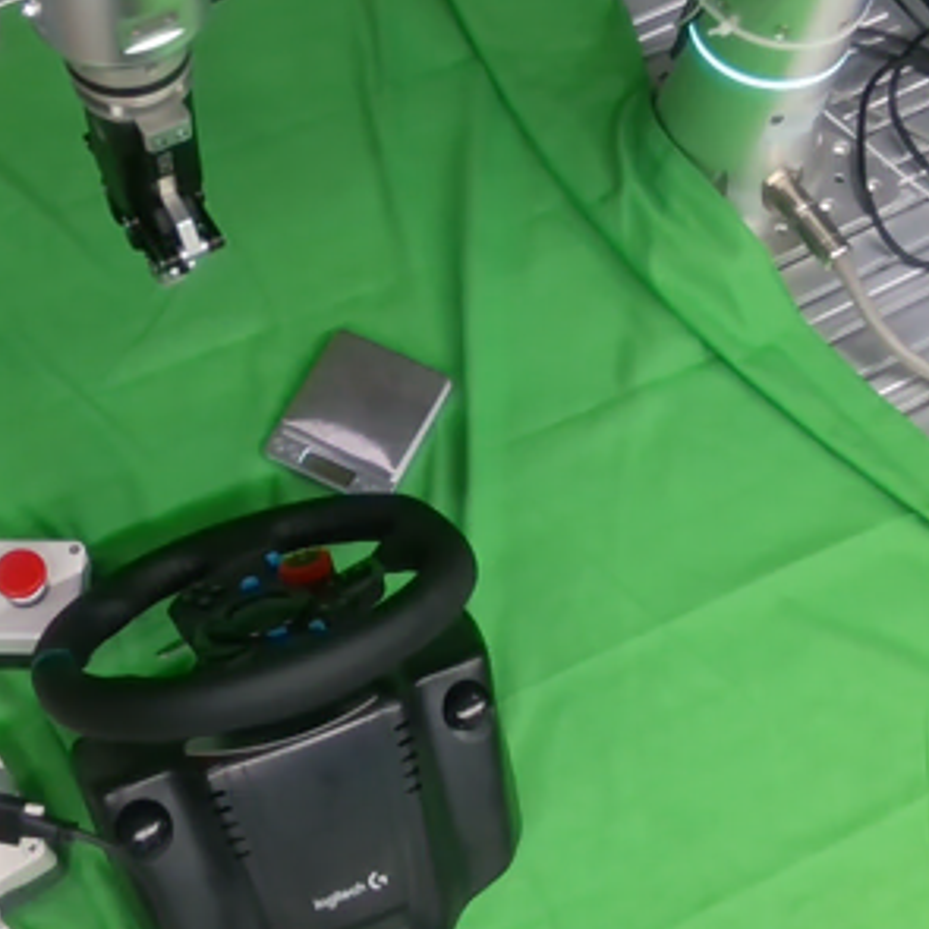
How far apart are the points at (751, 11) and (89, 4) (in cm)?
51.8
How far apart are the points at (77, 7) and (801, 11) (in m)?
0.54
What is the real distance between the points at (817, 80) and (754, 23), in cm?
8.3
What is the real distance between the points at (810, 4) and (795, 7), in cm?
1.1
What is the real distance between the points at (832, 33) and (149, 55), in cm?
53.5
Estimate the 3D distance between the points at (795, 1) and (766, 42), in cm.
4.4
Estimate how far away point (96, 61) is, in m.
0.74
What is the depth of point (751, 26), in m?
1.03
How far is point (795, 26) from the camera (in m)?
1.02
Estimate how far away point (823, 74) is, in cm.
107.8
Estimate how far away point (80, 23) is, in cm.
71.5
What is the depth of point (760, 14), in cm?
102.0
